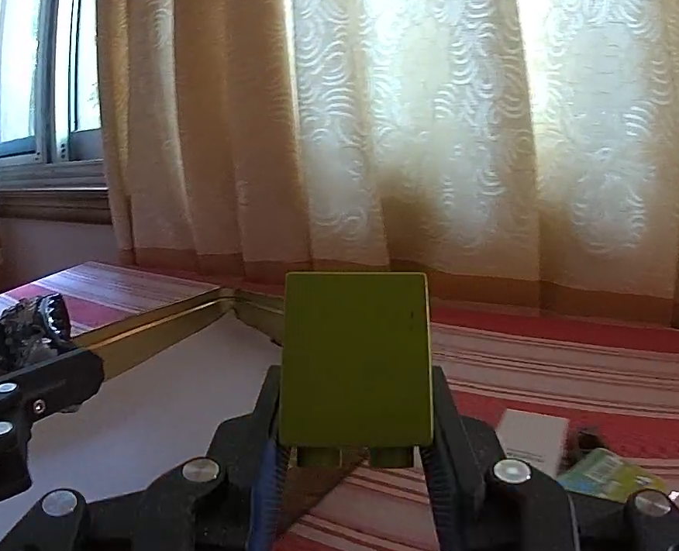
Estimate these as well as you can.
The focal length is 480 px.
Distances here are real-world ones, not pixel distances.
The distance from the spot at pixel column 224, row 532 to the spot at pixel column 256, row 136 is 19 inches.
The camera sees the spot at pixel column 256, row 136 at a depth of 20 inches.
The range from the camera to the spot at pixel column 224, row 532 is 3 inches.
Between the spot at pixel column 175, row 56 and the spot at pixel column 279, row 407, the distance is 21 inches.
